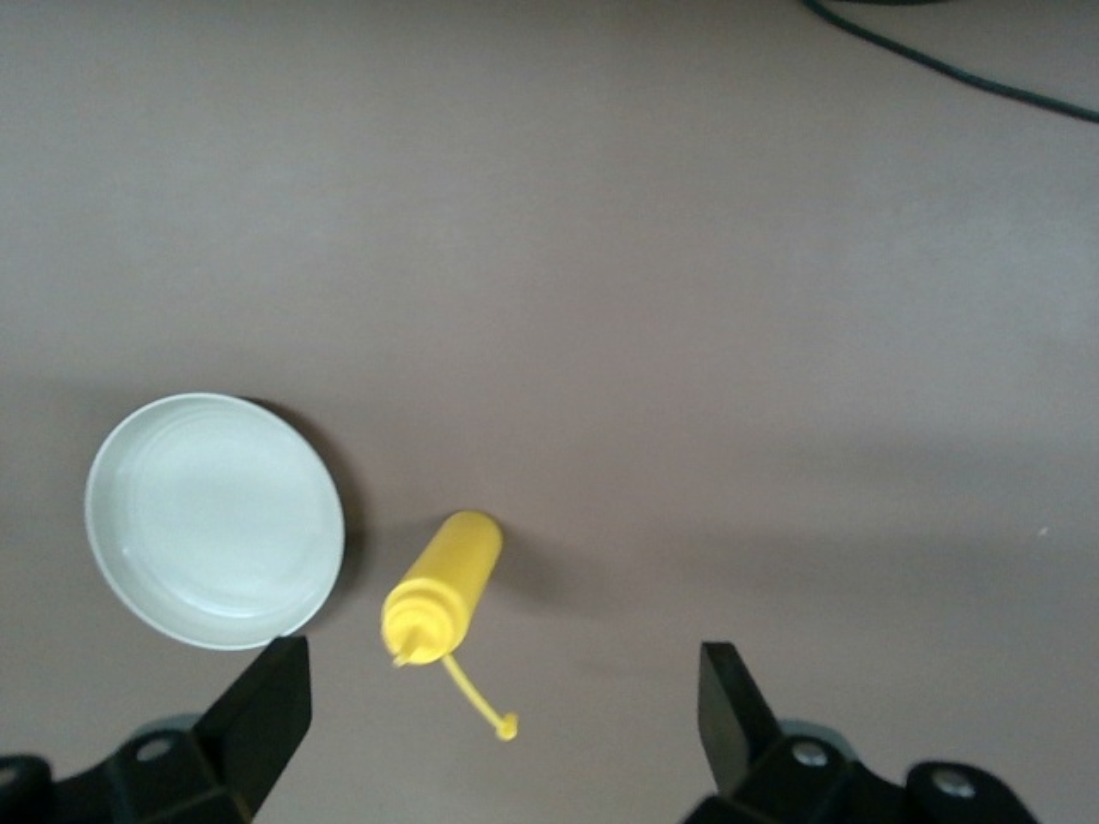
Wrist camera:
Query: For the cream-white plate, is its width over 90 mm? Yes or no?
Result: Yes
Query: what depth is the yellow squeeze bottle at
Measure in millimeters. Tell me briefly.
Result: Around 353 mm.
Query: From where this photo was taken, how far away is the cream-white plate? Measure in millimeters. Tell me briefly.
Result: About 506 mm.
